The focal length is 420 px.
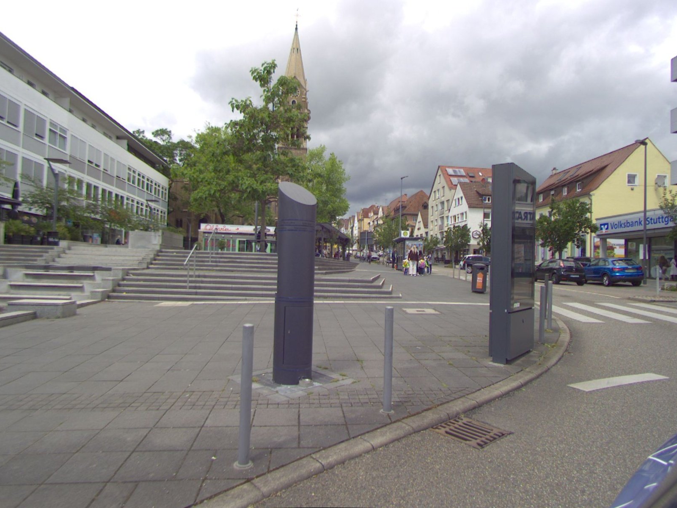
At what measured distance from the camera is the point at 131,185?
48.3m

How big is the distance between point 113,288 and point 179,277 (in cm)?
195

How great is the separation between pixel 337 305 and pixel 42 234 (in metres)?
23.5

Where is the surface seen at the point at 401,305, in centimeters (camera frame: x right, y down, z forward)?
(169, 133, 1142)

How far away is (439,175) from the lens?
8044 cm

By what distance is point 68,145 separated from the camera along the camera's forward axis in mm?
34590

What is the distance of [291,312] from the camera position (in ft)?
32.4

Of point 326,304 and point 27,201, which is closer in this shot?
point 326,304

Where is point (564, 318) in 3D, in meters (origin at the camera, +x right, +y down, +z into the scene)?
(5.17, 1.43, 9.84)

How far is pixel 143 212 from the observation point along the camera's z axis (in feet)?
171

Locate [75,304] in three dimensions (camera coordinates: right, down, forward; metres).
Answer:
(-6.59, 1.22, 10.30)

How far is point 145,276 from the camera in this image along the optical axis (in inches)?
525

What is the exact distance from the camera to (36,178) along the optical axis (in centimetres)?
3052

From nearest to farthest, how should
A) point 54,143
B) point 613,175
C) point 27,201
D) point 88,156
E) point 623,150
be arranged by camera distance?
point 27,201
point 54,143
point 88,156
point 613,175
point 623,150

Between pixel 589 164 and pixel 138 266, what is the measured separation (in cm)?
5191

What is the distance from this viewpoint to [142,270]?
14.6 meters

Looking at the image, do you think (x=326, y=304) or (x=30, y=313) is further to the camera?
(x=326, y=304)

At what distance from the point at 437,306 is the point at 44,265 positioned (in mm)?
12630

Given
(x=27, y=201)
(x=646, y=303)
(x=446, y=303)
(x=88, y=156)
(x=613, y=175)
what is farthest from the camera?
(x=613, y=175)

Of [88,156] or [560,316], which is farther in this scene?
[88,156]

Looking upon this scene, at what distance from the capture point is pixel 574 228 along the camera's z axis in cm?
2914

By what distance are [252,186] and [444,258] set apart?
64.5 meters

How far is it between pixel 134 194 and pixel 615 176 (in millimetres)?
51889
